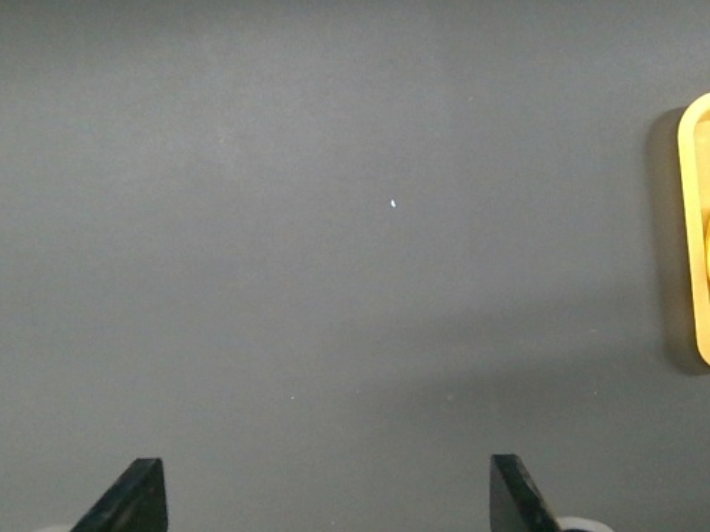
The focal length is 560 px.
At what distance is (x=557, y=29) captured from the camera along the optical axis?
517 millimetres

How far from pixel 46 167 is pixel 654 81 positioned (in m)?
0.590

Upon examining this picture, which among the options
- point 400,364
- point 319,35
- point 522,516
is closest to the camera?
point 522,516

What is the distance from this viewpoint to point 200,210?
0.549 m

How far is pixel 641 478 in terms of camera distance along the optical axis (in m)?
0.569

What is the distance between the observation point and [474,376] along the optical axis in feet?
1.842

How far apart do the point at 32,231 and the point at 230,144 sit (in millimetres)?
219

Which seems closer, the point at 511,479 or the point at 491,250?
the point at 511,479

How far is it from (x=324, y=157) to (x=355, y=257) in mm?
101

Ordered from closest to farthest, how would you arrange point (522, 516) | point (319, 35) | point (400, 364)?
point (522, 516), point (319, 35), point (400, 364)

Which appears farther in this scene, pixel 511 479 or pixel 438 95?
pixel 438 95

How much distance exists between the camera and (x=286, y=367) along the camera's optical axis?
1.859ft

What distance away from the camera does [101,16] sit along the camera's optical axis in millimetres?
530

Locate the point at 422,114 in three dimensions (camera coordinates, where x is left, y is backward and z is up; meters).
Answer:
(-0.064, -0.531, 0.144)

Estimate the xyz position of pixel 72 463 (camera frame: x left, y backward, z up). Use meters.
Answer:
(0.302, -0.588, -0.211)

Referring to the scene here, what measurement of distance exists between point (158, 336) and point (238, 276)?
0.105m

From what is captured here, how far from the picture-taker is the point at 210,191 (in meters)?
0.547

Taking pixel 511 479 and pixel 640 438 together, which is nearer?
pixel 511 479

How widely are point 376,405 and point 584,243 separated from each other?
26.4 centimetres

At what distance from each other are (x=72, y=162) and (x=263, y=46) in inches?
8.57

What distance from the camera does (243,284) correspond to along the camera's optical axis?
1.829 ft

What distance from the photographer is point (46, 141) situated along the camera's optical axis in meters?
0.546

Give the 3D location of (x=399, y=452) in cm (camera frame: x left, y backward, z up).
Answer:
(-4.7, -57.4, -19.5)
